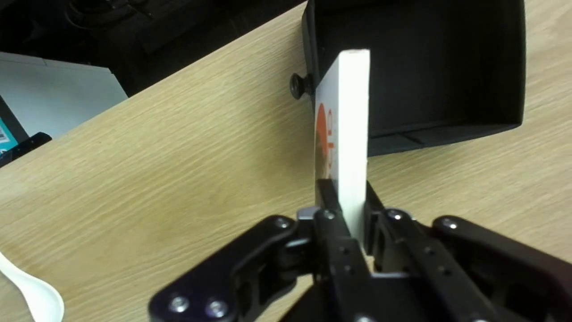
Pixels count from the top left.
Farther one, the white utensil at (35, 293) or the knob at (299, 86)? the white utensil
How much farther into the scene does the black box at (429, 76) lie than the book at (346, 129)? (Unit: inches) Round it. 7 inches
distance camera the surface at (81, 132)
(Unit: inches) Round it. 14 inches
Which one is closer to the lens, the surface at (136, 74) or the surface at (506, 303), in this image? the surface at (506, 303)
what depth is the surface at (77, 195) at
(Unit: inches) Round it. 14 inches
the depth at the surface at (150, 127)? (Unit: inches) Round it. 14 inches
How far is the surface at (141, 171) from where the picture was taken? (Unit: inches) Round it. 14 inches
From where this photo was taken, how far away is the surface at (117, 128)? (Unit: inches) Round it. 14 inches
